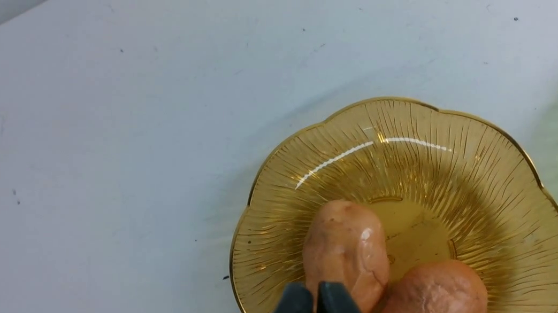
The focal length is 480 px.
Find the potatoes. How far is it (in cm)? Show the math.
Pixel: (345, 254)
Opposite edges: (304, 241), (389, 268)
Apparent size = sqrt((389 - 304)^2 + (268 - 241)^2) = 89 px
Real size: about 6.5 cm
Distance = focal length * real size / apparent size = 480 * 6.5 / 89 = 35.1 cm
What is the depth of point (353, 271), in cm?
33.7
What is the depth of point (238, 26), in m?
0.461
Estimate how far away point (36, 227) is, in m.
0.463
